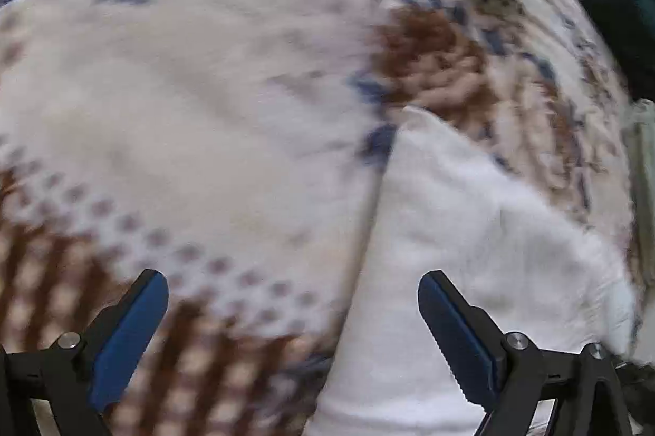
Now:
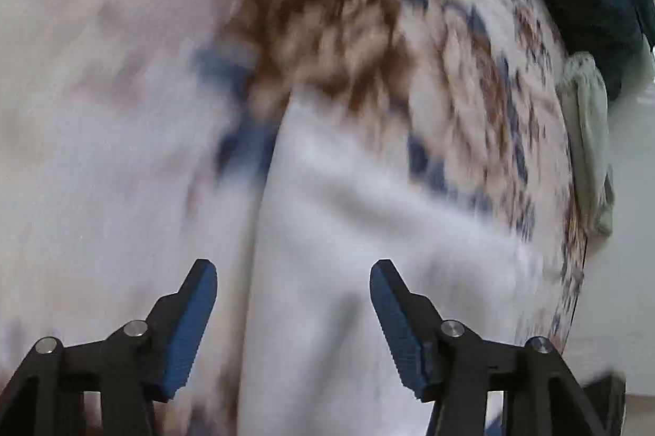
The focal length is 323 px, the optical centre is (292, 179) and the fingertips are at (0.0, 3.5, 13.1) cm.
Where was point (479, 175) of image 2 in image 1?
[548, 194]
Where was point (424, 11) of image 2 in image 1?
[505, 60]
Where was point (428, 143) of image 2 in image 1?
[509, 161]
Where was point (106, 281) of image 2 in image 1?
[283, 220]
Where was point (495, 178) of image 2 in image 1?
[563, 199]
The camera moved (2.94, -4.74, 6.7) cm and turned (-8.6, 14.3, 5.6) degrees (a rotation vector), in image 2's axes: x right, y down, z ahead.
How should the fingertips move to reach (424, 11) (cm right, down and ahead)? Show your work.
Match in image 1: (505, 60)
Lens distortion: too large to triangulate
Depth ≈ 24.8 cm
Right of the camera ≈ 12.1 cm
Down from the camera ≈ -15.4 cm
Offset = (right, down, depth) - fingertips = (12.1, -15.4, 24.8) - (0.0, 3.5, 13.1) = (12.1, -18.9, 11.7) cm
Between the fingers? no
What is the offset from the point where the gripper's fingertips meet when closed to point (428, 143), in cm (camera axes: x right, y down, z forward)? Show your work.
Match in image 1: (509, 161)
Lens distortion: too large to triangulate
Depth ≈ 23.3 cm
Right of the camera ≈ 10.5 cm
Down from the camera ≈ -2.8 cm
Offset = (right, down, depth) - fingertips = (10.5, -2.8, 23.3) - (0.0, 3.5, 13.1) = (10.5, -6.3, 10.2) cm
Between the fingers? no
